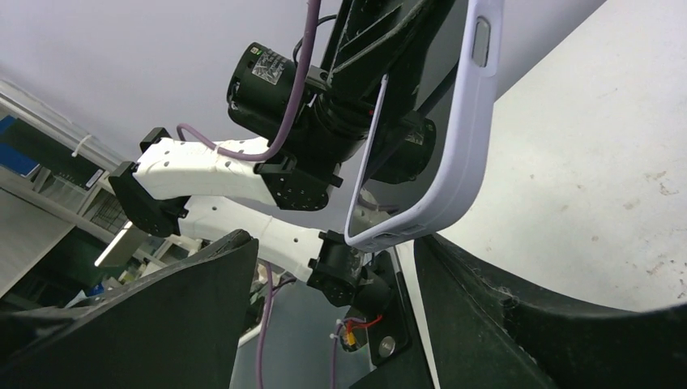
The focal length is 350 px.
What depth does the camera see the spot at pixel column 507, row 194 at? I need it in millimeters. 506
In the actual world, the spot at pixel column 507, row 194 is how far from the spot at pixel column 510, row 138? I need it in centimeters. 11.9
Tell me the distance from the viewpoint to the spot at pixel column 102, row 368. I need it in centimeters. 5.6
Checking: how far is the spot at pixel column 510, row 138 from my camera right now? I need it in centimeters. 57.3
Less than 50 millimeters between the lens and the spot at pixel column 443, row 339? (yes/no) no
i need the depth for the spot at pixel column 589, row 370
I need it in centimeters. 5.2
